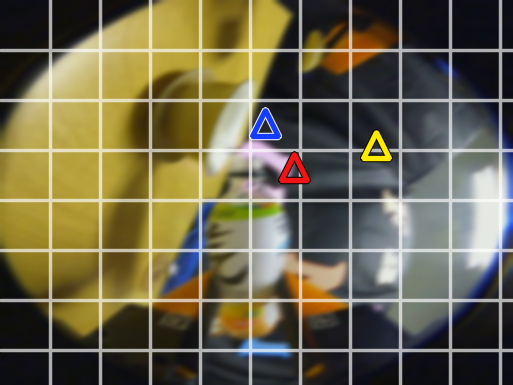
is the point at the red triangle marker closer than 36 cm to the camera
No.
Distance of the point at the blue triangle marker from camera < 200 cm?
Yes.
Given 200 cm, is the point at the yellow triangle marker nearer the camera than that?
Yes.
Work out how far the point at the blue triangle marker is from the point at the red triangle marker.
32.1 cm.
